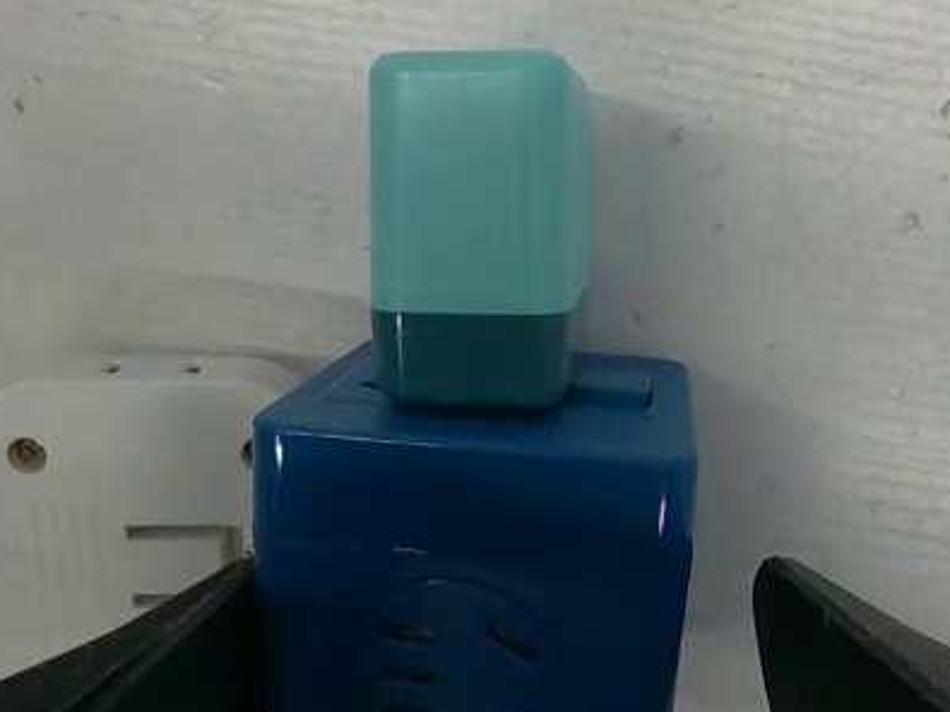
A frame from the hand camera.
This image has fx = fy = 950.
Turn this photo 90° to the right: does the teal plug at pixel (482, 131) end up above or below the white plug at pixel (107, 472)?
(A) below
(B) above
A
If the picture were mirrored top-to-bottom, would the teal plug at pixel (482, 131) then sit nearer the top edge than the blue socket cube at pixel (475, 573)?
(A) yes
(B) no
B
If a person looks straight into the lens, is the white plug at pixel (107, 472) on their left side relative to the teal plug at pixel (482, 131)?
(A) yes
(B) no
B
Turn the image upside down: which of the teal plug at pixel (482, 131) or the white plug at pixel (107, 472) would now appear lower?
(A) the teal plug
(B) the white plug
A
